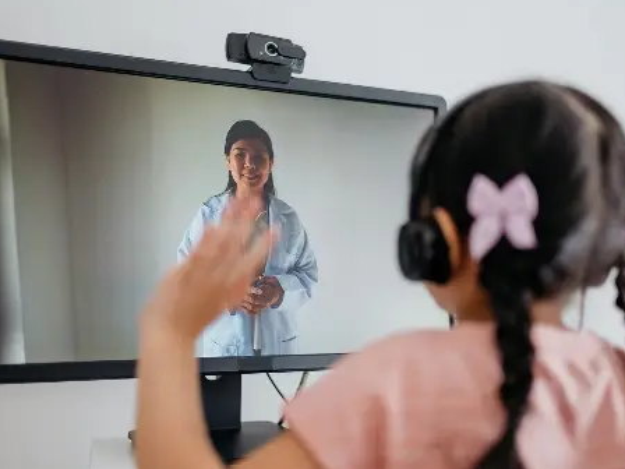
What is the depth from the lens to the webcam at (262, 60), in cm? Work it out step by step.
Opposite edges: (226, 50), (303, 65)
Physical size across the view ≈ 8.4 cm
Size in the image = √((303 - 226)² + (65 - 50)²) = 78 px
Focal length ≈ 880 px
Distance = focal length × physical size / size in the image = 880 × 8.4 / 78 = 94.8 cm
